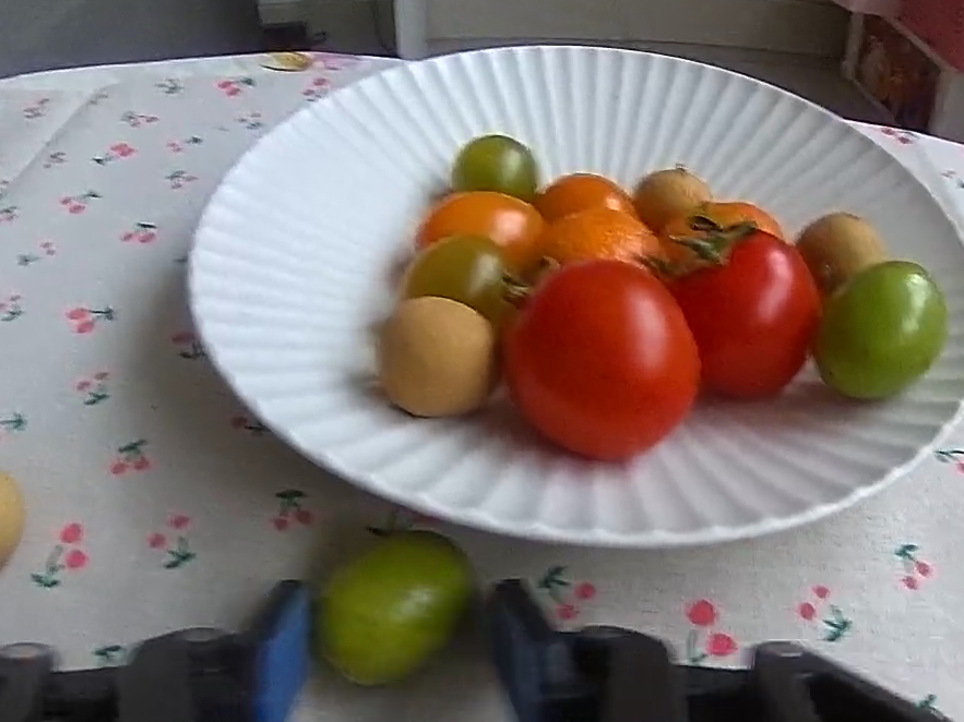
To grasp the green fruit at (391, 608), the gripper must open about 3 cm.
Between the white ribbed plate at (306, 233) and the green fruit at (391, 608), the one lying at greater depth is the white ribbed plate.
